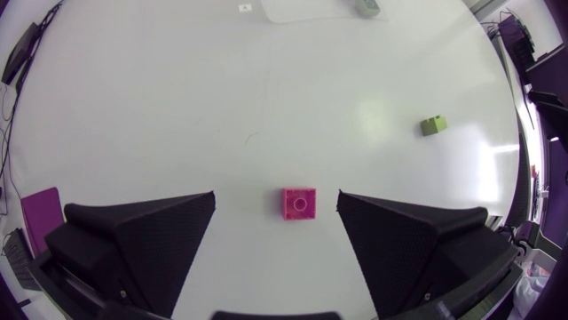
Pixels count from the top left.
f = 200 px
please estimate depth for the spot at x=325, y=221
=> 8.4 in.
please estimate depth for the spot at x=309, y=69
=> 9.2 in.
please estimate depth for the spot at x=239, y=178
=> 8.3 in.
